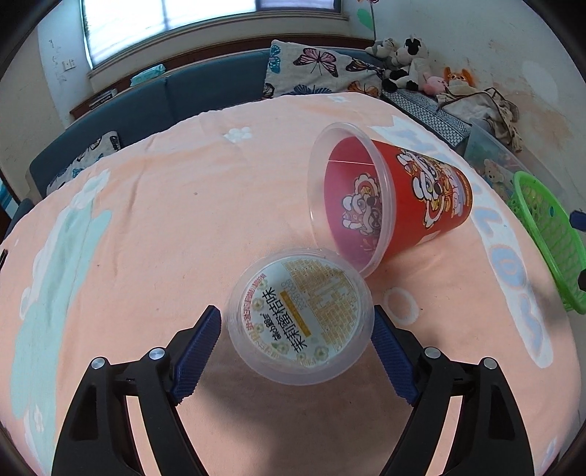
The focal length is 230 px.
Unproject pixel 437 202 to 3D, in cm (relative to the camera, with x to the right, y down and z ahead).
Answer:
(8.3, -2.7, 10.8)

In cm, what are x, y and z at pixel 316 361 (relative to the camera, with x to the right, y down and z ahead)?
(1.1, 5.0, 9.1)

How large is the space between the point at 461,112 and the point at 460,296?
3.171 feet

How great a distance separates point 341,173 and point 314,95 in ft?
1.008

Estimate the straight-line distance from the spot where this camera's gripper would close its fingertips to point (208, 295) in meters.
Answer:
0.057

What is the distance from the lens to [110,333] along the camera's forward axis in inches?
4.81

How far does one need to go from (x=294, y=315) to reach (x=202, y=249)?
9.6 centimetres

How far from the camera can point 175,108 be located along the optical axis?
31.30 inches

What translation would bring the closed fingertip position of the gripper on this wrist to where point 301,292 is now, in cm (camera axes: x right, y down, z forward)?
(0.5, -1.4, -2.4)

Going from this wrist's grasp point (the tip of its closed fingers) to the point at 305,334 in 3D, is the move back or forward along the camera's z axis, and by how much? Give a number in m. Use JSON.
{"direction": "back", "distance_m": 0.031}

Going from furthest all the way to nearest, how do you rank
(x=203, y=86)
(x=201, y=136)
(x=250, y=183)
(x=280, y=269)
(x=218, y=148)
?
(x=203, y=86) → (x=201, y=136) → (x=218, y=148) → (x=250, y=183) → (x=280, y=269)

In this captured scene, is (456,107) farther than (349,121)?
Yes

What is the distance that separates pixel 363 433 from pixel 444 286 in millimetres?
116

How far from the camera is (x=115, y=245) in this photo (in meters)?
0.168

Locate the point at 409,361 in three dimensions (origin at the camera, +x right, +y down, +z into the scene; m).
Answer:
(0.043, 0.041, 0.067)

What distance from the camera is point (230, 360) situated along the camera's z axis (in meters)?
0.117

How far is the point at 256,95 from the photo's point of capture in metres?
0.863

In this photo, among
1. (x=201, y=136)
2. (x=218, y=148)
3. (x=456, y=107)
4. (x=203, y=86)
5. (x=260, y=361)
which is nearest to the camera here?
(x=260, y=361)

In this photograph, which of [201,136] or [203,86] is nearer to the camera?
[201,136]

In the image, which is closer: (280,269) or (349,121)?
(280,269)

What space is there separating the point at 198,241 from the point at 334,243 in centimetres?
10.4

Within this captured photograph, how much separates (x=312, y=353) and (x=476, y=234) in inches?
7.67

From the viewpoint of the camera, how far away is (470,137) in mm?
556

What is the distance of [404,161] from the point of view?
100mm

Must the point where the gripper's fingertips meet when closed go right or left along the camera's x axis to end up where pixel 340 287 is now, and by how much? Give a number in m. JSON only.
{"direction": "right", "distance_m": 0.024}

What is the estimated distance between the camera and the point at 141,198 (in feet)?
0.663

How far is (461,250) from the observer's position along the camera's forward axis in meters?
0.155
